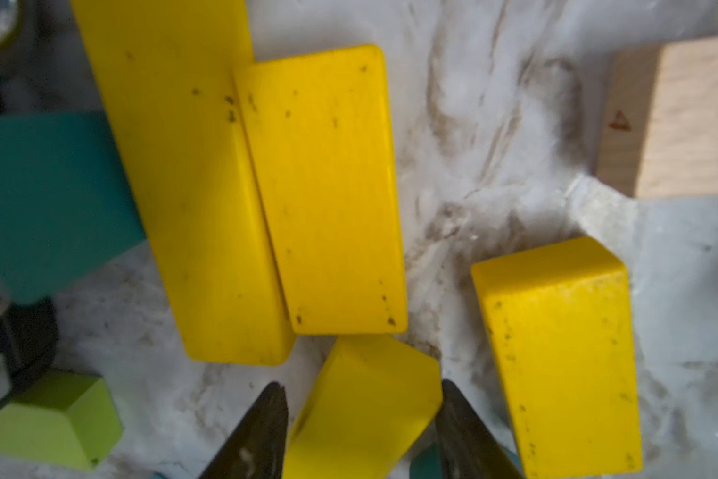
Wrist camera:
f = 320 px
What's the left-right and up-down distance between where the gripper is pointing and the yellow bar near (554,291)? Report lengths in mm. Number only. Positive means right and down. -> [40, -45]
